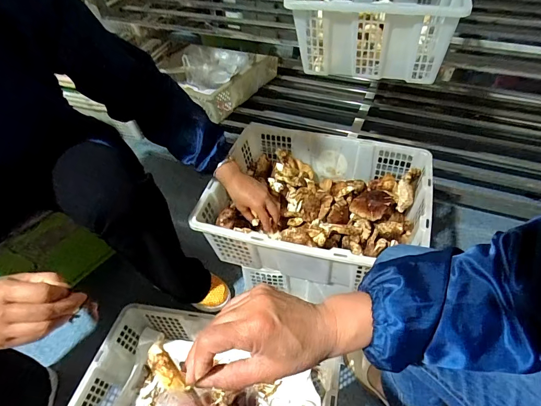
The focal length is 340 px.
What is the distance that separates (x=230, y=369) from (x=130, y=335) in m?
0.61

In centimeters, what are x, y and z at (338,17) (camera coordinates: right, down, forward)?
(13.2, -35.6, 64.9)

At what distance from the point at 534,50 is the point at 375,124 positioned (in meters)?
0.55

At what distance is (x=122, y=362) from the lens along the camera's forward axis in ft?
2.59

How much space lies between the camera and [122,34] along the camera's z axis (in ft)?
4.29

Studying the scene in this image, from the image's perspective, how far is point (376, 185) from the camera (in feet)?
2.76

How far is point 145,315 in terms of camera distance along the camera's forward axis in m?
0.81

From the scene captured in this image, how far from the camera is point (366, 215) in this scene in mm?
767

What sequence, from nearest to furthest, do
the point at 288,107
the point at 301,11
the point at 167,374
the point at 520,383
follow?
the point at 167,374, the point at 520,383, the point at 301,11, the point at 288,107

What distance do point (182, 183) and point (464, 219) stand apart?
0.96 meters

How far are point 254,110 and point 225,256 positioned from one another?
82.2 centimetres

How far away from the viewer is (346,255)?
62.5cm

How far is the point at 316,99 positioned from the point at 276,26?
561 millimetres

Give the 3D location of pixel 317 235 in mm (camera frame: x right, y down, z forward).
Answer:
(99, 68, 704)

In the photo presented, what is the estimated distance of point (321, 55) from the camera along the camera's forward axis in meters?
0.75

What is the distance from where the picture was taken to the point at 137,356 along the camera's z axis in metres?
0.82

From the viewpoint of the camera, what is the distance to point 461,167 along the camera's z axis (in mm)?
1172

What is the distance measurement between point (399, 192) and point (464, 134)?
2.214 ft

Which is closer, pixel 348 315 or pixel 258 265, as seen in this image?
pixel 348 315

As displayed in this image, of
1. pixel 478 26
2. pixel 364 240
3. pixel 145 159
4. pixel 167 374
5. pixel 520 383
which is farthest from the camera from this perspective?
pixel 145 159

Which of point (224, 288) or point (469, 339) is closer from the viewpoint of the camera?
point (469, 339)

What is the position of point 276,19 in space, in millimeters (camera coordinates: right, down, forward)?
(22, -562, 1052)

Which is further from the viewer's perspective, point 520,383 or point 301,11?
point 301,11
